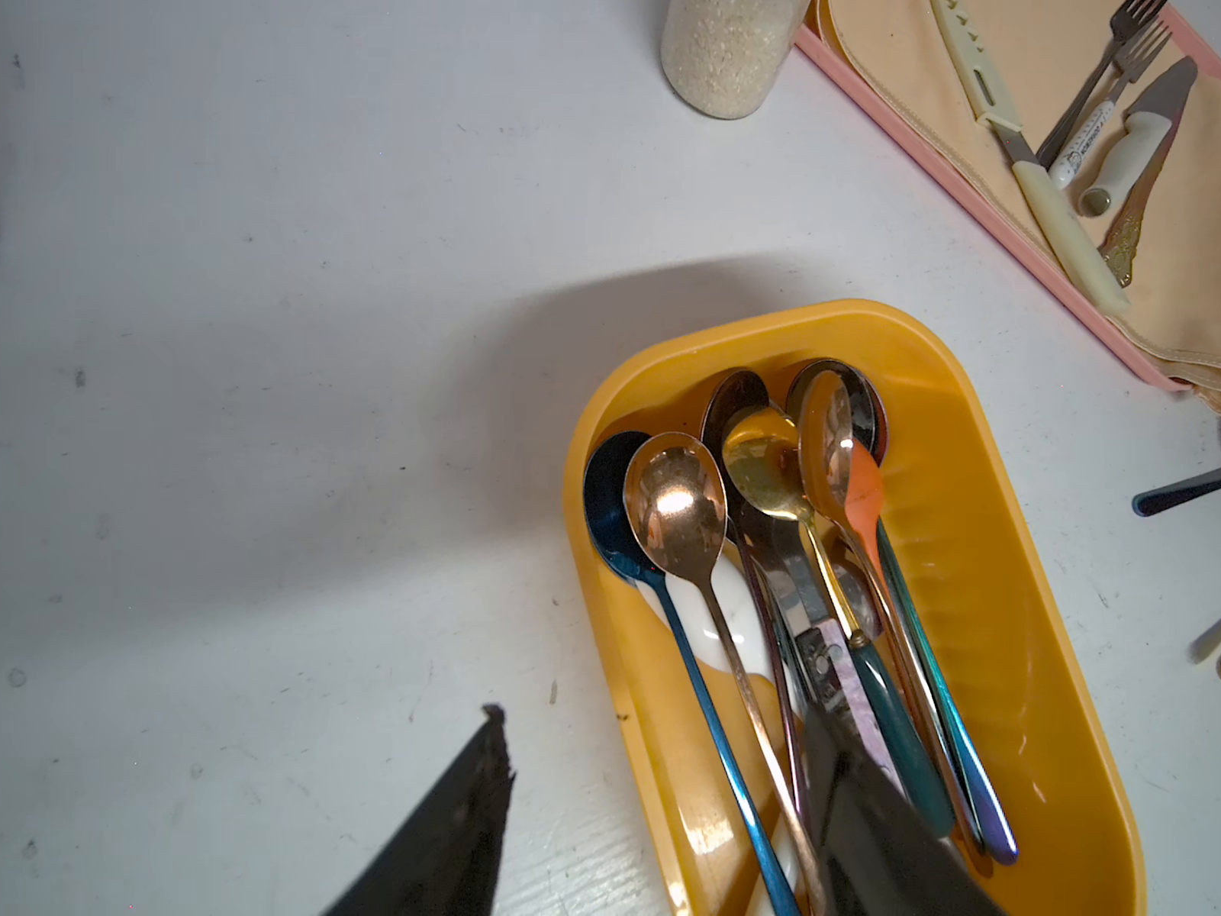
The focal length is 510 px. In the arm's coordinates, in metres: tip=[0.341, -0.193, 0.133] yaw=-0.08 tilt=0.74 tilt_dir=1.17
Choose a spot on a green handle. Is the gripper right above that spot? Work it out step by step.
Green handle: at (922, 784)
Where the gripper would land: (605, 683)
Error right in the picture ~ 0.136 m
Error up in the picture ~ -0.049 m
Picture right, in the arm's axes = (cos(yaw), sin(yaw)) = (cos(-0.08), sin(-0.08)) = (0.997, -0.080)
Picture up, in the arm's axes = (-sin(yaw), cos(yaw)) = (0.080, 0.997)
Move = error right * picture right + error up * picture up = 0.136 * (0.997, -0.080) + (-0.049) * (0.080, 0.997) = (0.132, -0.060) m
Target = tip + move = (0.341, -0.193) + (0.132, -0.060) = (0.473, -0.253) m
Distance to move = sqrt(0.132**2 + (-0.060)**2) = 0.145 m
Lined up (within 0.02 m)? 0.145 >= 0.02, so no
